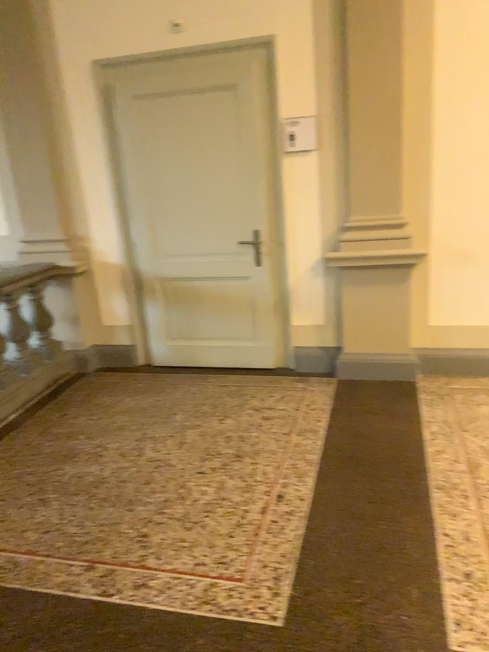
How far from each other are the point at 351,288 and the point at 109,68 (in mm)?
2274

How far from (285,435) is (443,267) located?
63.4 inches

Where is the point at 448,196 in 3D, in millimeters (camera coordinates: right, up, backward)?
(1329, 796, -3502)

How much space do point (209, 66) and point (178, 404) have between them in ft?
7.44

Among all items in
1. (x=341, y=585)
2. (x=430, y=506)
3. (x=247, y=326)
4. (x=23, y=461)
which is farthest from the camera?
(x=247, y=326)

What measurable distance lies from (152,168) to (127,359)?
155 cm

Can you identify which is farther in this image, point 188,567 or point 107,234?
point 107,234

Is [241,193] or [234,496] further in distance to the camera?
[241,193]

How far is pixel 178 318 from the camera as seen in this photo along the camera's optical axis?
4211mm

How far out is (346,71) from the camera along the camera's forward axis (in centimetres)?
337

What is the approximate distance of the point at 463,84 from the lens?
3.27m

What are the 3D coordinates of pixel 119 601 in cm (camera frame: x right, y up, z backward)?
(-46, -105, -202)

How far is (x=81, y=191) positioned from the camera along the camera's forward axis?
4.12 m

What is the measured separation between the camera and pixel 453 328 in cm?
379

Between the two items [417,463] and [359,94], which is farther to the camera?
[359,94]

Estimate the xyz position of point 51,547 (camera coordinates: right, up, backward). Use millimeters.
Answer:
(-837, -995, -2348)

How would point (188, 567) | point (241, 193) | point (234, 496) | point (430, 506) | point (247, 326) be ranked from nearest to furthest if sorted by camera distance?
point (188, 567)
point (430, 506)
point (234, 496)
point (241, 193)
point (247, 326)

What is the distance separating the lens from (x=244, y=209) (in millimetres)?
3826

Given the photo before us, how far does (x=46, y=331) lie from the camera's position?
14.2 ft

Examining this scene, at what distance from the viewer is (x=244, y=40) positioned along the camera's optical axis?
3.51 meters

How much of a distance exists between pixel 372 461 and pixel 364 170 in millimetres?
1861

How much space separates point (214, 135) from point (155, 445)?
6.91ft

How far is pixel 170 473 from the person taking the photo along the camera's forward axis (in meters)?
2.84
